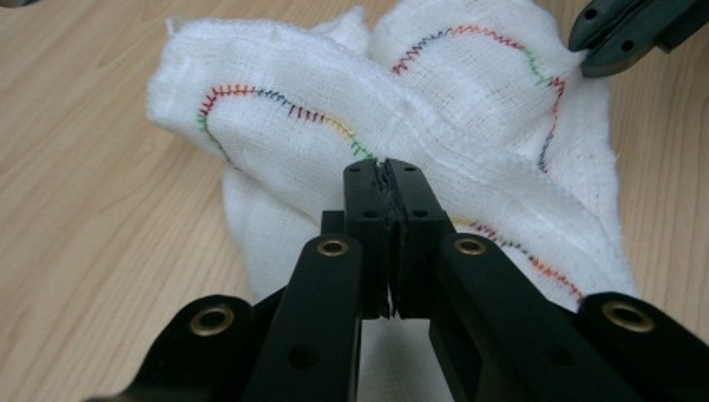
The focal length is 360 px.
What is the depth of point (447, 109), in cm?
11.2
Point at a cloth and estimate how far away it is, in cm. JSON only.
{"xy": [469, 101], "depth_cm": 11.1}
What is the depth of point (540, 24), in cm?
12.4
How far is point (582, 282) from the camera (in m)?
0.099
